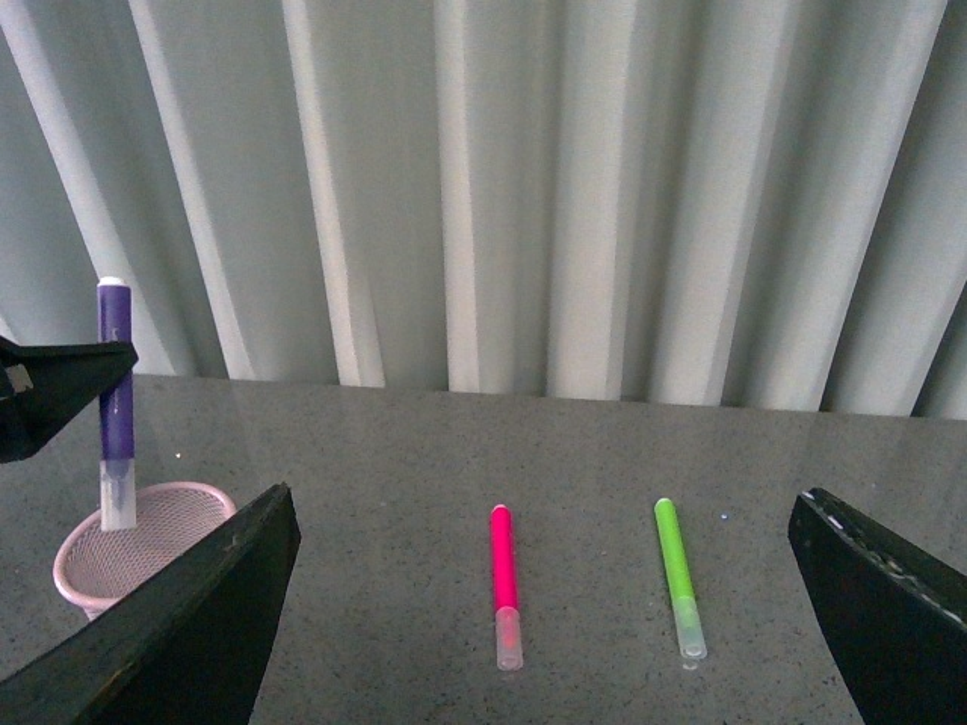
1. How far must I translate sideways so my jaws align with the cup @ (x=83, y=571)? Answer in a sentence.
The left-right offset of the cup @ (x=83, y=571) with respect to the end effector is 224mm to the left.
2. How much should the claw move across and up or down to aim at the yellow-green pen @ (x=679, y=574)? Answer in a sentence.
Relative to where the gripper currently aims, the yellow-green pen @ (x=679, y=574) lies 125mm to the right and 259mm down.
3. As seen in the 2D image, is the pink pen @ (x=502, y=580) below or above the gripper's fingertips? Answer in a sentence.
The pink pen @ (x=502, y=580) appears below the gripper's fingertips in the 2D image.
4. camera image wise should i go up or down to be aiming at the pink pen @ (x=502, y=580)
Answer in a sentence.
To be aimed dead at the pink pen @ (x=502, y=580), I should move in my camera view down.
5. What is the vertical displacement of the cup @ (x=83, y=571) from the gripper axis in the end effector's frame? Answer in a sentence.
The gripper's vertical error to the cup @ (x=83, y=571), expressed in its own frame, is 185mm down.
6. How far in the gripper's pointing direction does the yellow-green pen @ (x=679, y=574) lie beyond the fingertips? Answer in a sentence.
The forward offset of the yellow-green pen @ (x=679, y=574) from the gripper's fingertips along the approach axis is 211mm.
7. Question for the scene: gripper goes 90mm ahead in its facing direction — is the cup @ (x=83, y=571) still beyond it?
yep
